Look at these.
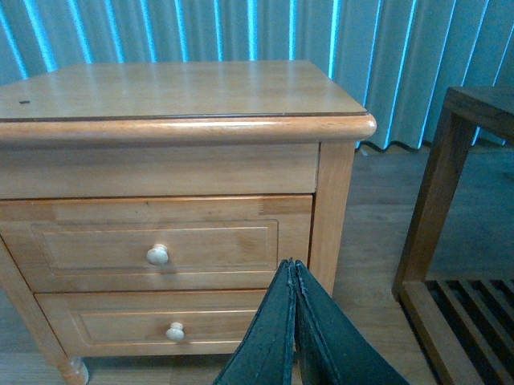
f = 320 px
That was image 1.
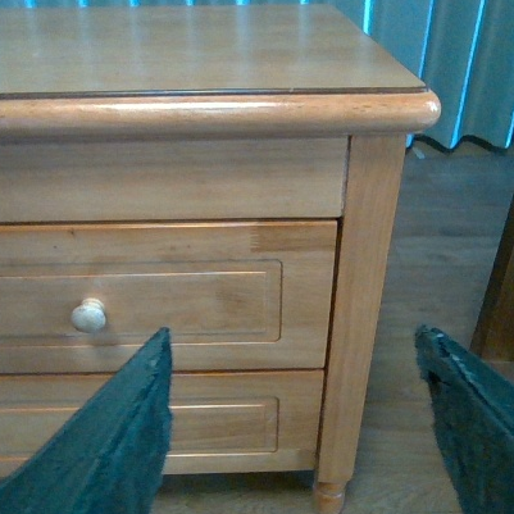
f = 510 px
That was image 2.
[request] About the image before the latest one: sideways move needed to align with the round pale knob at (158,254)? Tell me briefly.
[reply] Approximately 0.126 meters left.
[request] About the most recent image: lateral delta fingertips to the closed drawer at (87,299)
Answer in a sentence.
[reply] It's 0.132 meters left.
